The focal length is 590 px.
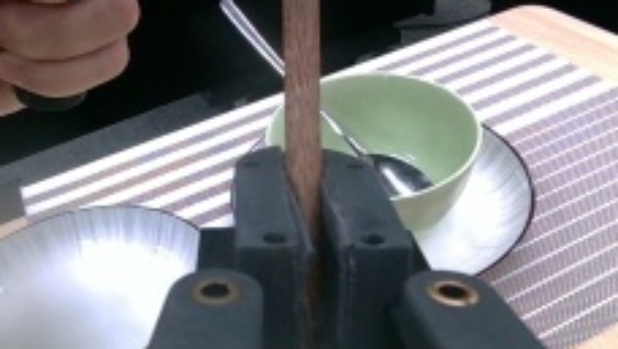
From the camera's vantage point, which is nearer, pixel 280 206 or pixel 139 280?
pixel 280 206

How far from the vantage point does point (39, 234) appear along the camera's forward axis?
349 millimetres

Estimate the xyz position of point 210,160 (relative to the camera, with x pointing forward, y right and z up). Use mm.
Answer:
(451, -77, 11)

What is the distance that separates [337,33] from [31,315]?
1.420 metres

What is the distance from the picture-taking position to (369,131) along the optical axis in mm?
402

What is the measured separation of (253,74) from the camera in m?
1.533

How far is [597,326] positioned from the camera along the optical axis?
32.0cm

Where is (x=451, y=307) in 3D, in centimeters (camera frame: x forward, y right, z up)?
(7.0, 1.6, -1.5)

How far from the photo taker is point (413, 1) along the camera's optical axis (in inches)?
67.98

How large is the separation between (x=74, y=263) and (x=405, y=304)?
1.048ft

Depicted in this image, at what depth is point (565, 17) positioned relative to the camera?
22.85 inches

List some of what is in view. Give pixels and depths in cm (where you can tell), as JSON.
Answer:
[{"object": "green bowl", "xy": [383, 142], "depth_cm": 40.2}, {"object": "small plate", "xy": [489, 217], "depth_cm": 37.1}, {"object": "chopstick", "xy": [296, 66]}]

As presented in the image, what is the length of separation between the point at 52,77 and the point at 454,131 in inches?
9.93

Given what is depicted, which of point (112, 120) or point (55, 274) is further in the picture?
point (112, 120)

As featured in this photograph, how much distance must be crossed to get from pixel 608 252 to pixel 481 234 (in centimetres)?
6.9

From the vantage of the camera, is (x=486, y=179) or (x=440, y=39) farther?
(x=440, y=39)

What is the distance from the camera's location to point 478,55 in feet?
1.774

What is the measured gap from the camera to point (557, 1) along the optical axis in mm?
1526
